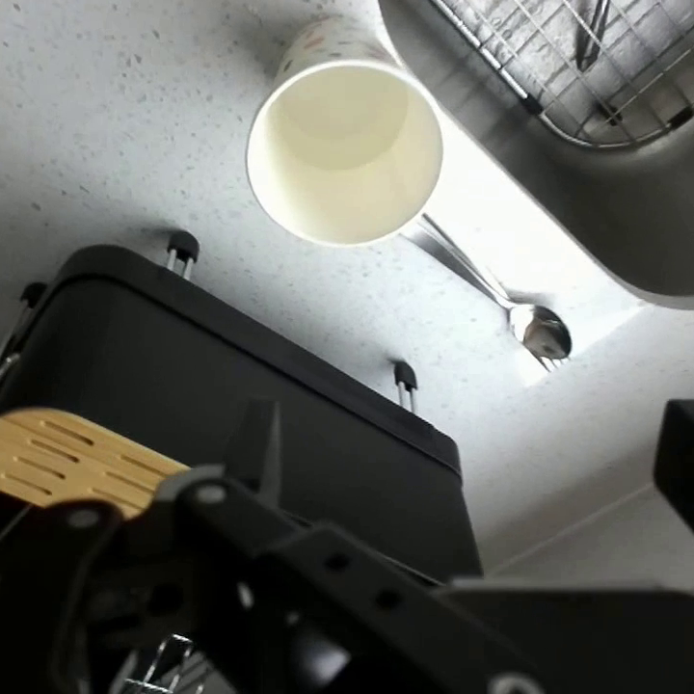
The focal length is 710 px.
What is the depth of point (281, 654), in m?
0.098
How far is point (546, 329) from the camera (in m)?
0.498
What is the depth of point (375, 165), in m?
0.368
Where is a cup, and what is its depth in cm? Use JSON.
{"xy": [344, 138], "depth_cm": 38.3}
